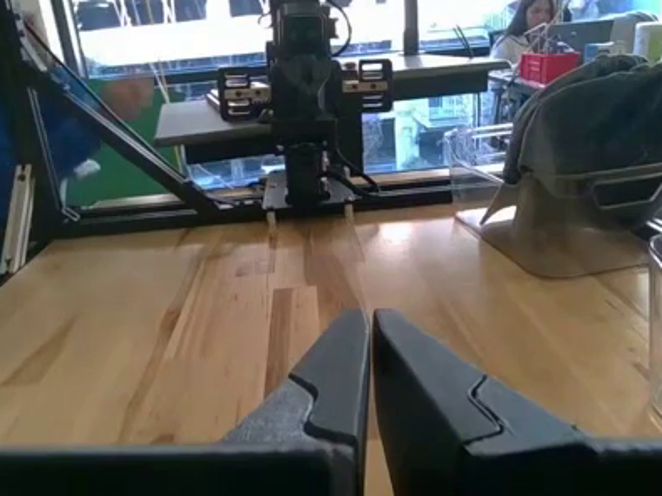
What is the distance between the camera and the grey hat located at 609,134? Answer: Around 0.509 m.
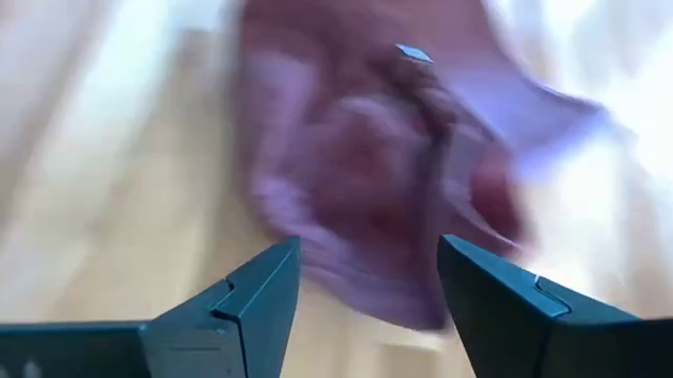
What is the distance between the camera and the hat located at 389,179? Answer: Around 0.180 m.
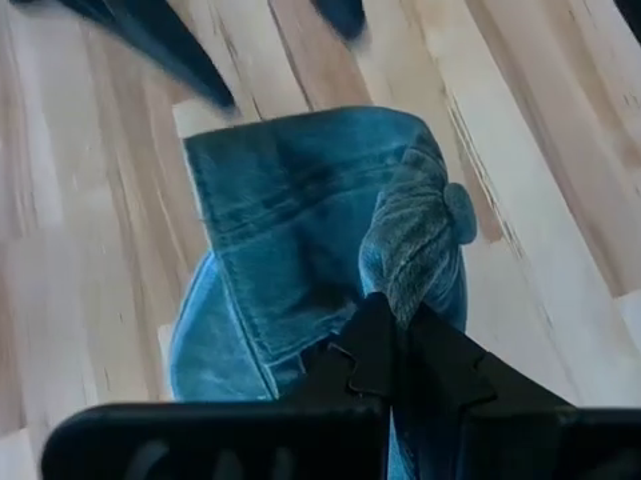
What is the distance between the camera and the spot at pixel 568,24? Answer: Around 0.290 m.
